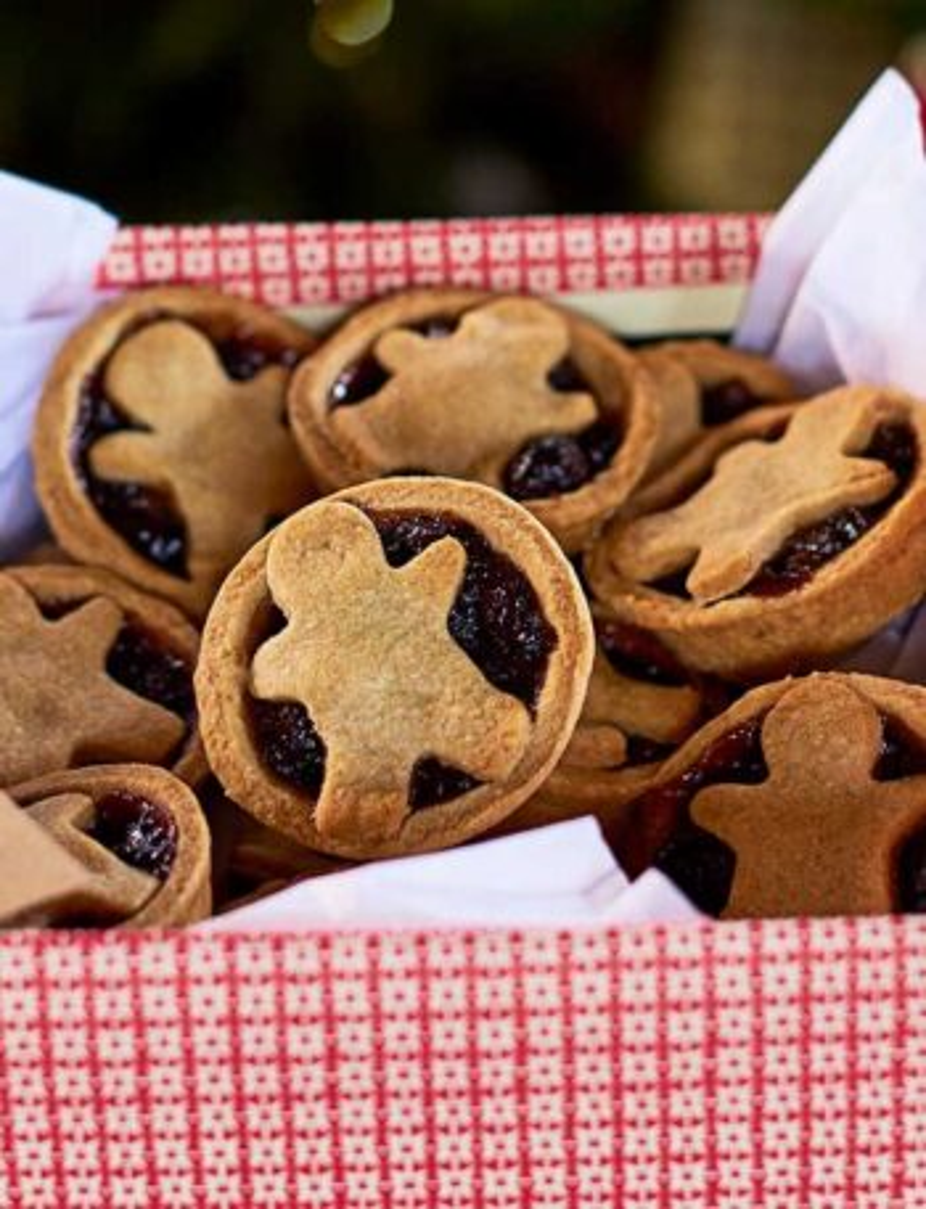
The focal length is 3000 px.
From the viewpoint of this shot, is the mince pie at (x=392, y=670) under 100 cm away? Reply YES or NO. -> YES
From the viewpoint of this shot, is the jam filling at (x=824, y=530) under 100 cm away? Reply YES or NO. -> YES
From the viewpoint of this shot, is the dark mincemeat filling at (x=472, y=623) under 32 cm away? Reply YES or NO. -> NO
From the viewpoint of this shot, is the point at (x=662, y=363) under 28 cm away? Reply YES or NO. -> NO
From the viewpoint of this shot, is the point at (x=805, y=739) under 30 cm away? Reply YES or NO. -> NO
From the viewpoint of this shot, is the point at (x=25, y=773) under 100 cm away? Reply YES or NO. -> YES
